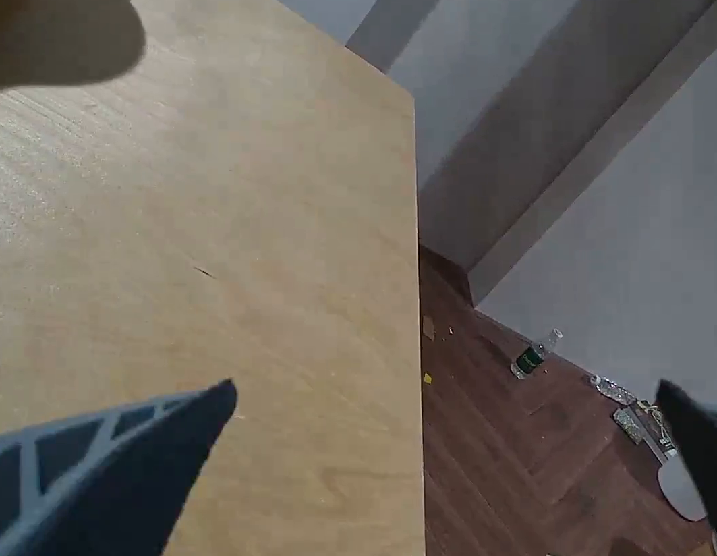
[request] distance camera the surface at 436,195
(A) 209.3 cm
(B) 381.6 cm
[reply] A
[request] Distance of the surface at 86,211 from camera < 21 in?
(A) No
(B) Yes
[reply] B
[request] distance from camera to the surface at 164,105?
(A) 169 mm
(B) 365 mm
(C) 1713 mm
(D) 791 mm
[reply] B
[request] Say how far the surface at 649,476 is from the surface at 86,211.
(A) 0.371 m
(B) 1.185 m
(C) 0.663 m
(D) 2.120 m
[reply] D
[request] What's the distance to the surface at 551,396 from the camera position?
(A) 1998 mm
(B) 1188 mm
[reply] A
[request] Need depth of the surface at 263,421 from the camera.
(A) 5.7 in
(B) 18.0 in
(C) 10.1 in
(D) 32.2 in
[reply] C
